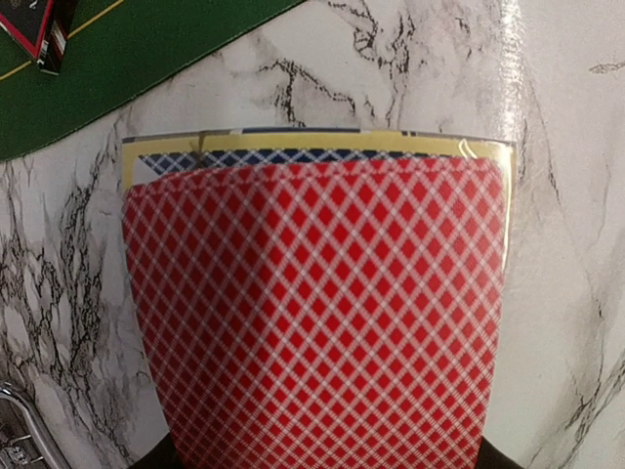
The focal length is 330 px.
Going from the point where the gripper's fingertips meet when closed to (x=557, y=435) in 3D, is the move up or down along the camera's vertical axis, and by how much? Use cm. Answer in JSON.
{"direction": "down", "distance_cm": 2.9}

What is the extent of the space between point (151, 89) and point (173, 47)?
0.046 feet

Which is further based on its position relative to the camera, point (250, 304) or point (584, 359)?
point (584, 359)

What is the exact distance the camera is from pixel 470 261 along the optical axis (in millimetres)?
45

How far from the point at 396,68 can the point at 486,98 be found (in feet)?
0.085

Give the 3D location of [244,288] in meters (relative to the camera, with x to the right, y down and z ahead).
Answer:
(-0.011, 0.007, 0.049)

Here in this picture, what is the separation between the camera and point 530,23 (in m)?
0.069

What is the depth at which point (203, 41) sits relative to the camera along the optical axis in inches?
3.04

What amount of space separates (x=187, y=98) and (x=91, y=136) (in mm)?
38

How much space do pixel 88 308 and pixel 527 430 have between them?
0.176 m

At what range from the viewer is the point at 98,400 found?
112 millimetres

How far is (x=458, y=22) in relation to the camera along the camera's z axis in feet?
0.235

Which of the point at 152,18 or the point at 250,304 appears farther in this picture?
the point at 152,18

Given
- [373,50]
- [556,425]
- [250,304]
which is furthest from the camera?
[556,425]

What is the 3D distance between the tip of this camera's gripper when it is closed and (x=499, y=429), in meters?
0.070

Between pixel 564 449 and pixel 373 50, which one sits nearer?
pixel 373 50

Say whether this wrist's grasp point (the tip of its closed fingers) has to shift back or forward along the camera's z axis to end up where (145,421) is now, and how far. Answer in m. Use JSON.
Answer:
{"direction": "forward", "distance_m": 0.018}

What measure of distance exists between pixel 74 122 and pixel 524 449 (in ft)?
0.694

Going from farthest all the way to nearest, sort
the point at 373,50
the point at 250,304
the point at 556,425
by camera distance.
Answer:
the point at 556,425 > the point at 373,50 > the point at 250,304

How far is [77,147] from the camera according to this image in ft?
0.289

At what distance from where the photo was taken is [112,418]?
114mm

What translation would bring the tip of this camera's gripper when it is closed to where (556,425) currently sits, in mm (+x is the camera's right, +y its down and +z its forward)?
(97, 22, 3)

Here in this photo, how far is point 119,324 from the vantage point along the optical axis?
10.1cm

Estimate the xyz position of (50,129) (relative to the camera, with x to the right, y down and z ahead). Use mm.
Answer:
(-96, -40, 87)

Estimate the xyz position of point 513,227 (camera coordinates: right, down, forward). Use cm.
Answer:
(5.5, -0.4, 8.2)

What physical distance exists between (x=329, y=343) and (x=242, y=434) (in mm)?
27

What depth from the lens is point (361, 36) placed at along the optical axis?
7.5 cm
